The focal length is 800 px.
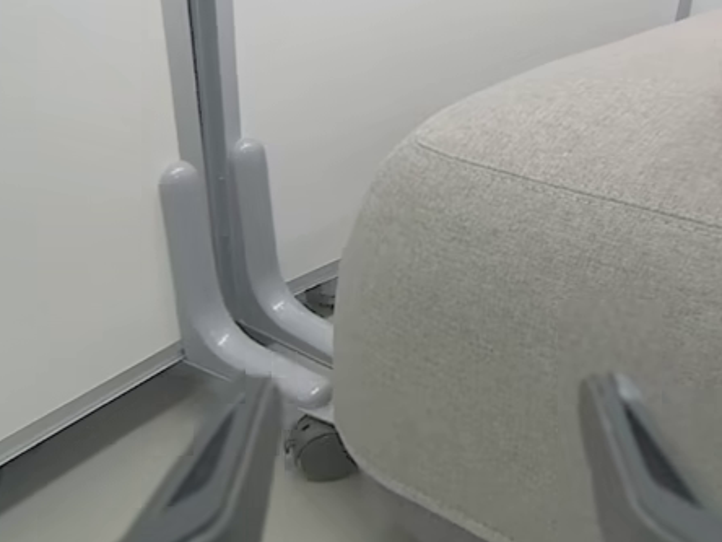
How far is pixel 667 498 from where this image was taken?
7.6 centimetres

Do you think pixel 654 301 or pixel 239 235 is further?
pixel 239 235

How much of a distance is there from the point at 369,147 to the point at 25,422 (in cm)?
45.5

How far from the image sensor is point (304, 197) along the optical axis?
2.783 ft

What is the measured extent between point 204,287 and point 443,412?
35.6cm

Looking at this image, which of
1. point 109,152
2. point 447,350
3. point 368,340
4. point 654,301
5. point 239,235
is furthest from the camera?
point 239,235

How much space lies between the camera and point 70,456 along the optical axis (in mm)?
736

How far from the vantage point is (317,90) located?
0.808 metres

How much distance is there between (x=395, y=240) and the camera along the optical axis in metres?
0.462

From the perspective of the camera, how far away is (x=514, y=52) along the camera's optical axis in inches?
42.44

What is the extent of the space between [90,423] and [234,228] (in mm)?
232

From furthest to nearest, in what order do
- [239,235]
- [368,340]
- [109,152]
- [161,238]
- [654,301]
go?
[239,235] → [161,238] → [109,152] → [368,340] → [654,301]

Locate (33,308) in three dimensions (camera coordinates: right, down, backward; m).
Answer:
(-0.242, 0.029, -0.621)

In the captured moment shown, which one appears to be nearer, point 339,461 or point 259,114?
point 339,461

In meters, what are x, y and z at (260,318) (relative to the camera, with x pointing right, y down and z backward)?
(-0.096, 0.048, -0.800)

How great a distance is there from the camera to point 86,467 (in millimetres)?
719

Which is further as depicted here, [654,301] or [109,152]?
[109,152]

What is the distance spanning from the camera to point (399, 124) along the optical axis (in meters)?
0.930

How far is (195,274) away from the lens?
741mm

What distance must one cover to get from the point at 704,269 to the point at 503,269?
0.102m

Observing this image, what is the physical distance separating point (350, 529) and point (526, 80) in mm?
377

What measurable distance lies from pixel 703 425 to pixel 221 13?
51.9 cm

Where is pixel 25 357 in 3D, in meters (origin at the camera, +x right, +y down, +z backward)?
(-0.252, 0.067, -0.628)
